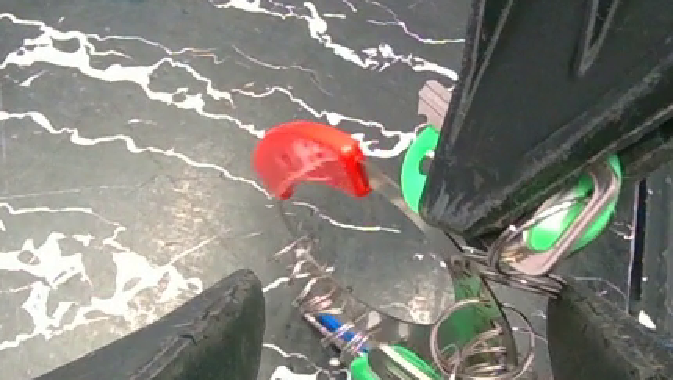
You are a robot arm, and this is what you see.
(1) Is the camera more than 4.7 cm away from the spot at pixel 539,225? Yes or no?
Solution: yes
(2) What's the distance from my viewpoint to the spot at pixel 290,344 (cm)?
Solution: 30.4
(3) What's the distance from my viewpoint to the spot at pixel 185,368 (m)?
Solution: 0.100
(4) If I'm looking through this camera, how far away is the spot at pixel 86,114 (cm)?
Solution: 32.8
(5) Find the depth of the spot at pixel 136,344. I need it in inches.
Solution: 4.0
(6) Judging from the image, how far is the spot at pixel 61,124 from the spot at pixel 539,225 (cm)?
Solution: 26.9
